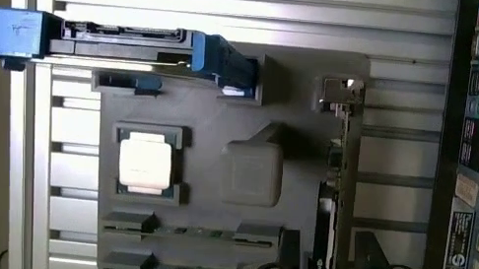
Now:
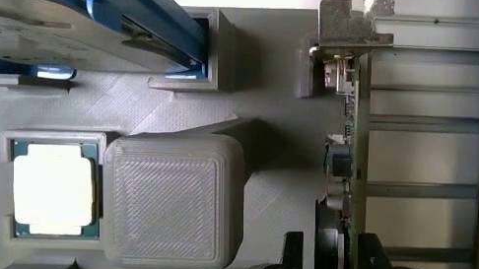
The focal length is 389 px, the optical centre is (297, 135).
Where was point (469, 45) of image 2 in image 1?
[435, 80]
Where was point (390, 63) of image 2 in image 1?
[380, 90]
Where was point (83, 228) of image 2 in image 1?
[163, 190]
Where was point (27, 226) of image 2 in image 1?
[126, 186]
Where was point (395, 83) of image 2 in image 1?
[382, 103]
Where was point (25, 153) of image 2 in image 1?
[127, 137]
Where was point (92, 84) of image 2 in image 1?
[172, 92]
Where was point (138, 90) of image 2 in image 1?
[203, 99]
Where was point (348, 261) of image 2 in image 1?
[336, 217]
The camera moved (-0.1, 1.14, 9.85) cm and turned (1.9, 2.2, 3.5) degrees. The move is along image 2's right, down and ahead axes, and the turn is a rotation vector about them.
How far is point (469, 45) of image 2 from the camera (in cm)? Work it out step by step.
Same point in image 1: (435, 80)
Lens distortion: small
With the camera's turn undone = (435, 80) rotated by (-1.9, -2.2, -3.5) degrees = (415, 86)
Shift in x = 415 - 469 = -54 px
Pixels from centre = 415 - 297 = 118 px
Depth = (focal length × move right - pixels from centre × move ahead) / shift = (389 × (-0.1) - 118 × 9.85) / (-54) = (-38.9 - 1162.3) / (-54) = -1201.2 / (-54) = 22.2 cm
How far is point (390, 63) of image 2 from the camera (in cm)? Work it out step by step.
Same point in image 1: (380, 90)
Lens distortion: small
With the camera's turn undone = (380, 90) rotated by (-1.9, -2.2, -3.5) degrees = (362, 99)
Shift in y = 99 - 63 = 36 px
Pixels from centre = 99 - 135 = -36 px
Depth = (focal length × move down - pixels from centre × move ahead) / shift = (389 × 1.14 - (-36) × 9.85) / 36 = (443.46 - (-354.6)) / 36 = 798.06 / 36 = 22.2 cm
